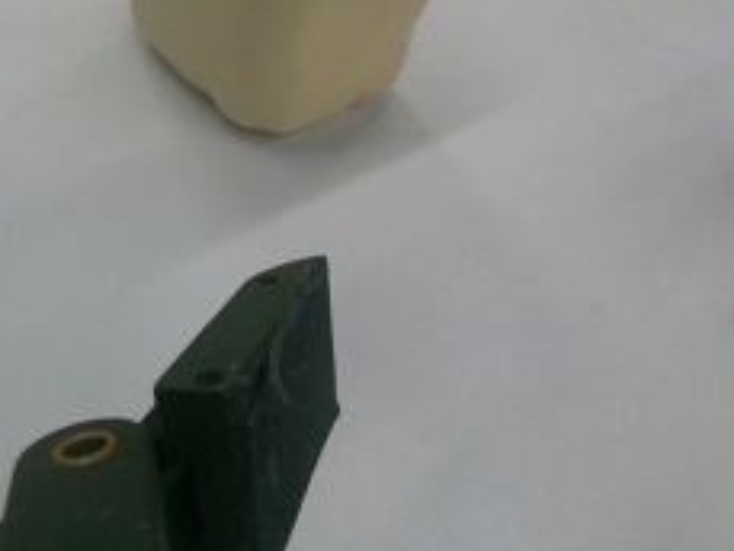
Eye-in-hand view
Distance from the point located at 283,11 to the surface at 280,184? Give it in mm.

approx. 60 mm

The point located at 283,11 or the surface at 296,187: which one is nearer the camera?

the point located at 283,11

Please compute the straight-line distance between the surface at 508,488 and the surface at 472,174. Give it in mm.

approx. 129 mm

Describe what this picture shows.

A dark gripper finger reaches over a pale surface towards a beige object that is partly cut off at the top of the photo.

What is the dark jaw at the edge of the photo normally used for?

It is normally used for gripping and holding objects.

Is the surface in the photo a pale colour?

Yes, the surface is a pale whitish grey.

